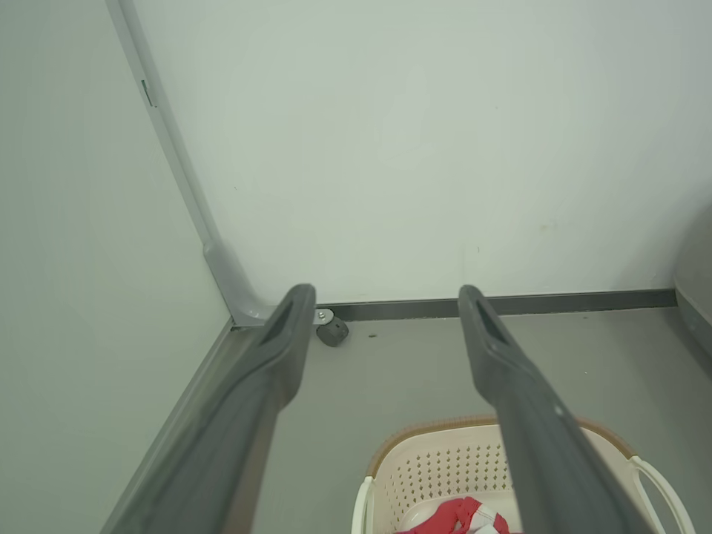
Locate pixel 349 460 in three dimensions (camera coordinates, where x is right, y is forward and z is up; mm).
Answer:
(-9, 529, -295)

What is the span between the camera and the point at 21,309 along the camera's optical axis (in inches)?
14.20

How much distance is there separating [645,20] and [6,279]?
2.644 ft

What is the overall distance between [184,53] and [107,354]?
17.04 inches

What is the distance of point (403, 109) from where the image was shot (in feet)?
1.801

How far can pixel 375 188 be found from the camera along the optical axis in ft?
2.036

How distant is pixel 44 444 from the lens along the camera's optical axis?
366mm

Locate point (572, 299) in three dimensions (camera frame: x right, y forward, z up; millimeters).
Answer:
(444, 697, -66)

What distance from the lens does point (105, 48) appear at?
1.565 ft

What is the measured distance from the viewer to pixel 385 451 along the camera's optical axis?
390 millimetres

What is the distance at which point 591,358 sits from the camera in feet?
2.020

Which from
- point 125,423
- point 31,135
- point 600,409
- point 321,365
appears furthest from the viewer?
point 321,365

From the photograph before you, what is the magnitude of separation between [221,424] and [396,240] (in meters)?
0.621

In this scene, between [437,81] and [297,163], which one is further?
[297,163]

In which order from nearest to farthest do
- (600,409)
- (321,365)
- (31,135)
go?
(31,135) → (600,409) → (321,365)

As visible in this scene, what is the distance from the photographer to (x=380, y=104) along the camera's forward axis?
550 mm

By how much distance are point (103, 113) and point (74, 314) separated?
253mm

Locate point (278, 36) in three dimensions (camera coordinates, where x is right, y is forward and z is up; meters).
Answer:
(-0.107, 0.516, 0.322)

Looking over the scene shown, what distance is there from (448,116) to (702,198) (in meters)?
0.469

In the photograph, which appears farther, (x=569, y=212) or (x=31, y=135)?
(x=569, y=212)

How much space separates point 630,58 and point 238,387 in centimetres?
65.6

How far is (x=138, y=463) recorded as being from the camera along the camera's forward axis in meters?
0.481

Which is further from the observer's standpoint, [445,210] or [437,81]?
[445,210]
